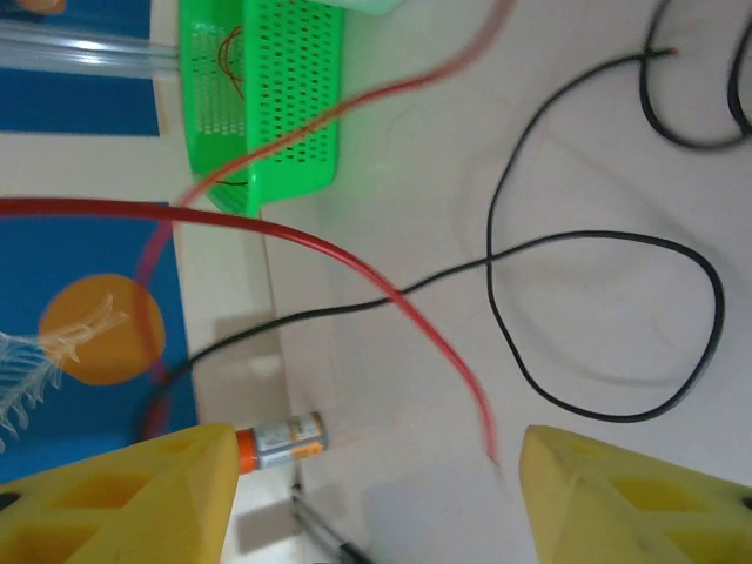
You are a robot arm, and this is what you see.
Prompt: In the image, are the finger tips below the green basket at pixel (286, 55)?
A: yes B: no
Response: A

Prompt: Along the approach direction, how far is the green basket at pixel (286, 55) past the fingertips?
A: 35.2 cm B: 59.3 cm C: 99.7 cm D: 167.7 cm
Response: A

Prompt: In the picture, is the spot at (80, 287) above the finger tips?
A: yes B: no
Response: A

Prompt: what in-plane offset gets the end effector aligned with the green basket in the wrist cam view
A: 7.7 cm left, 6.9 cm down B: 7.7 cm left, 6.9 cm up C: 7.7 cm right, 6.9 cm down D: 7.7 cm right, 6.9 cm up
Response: B

